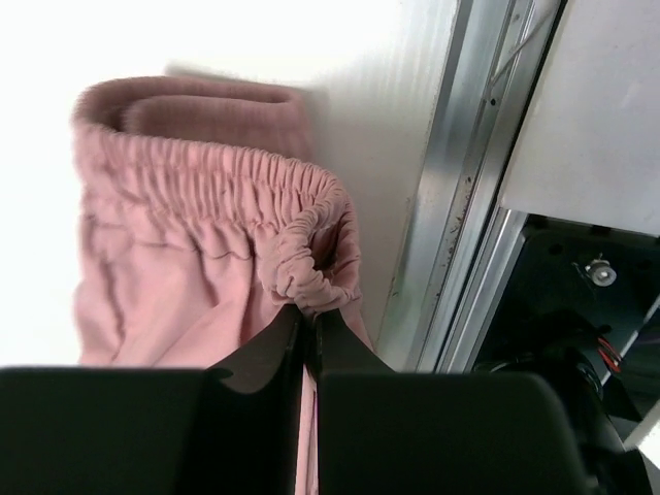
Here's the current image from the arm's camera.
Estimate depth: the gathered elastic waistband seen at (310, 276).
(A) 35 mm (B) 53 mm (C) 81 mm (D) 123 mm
D
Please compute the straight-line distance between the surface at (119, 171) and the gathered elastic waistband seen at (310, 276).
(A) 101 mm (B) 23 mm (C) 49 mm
A
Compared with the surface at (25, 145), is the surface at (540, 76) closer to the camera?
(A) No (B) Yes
B
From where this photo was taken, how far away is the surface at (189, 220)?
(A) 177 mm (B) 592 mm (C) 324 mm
A
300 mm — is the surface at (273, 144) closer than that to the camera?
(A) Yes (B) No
A
